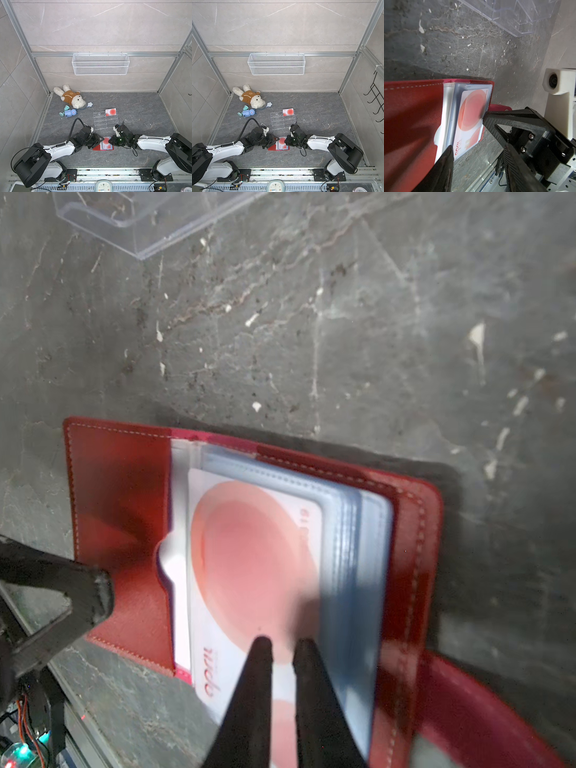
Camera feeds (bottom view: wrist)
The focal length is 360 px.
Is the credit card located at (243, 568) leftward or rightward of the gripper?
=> Left.
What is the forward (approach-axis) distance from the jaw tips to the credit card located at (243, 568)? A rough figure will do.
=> Looks like 1 in.
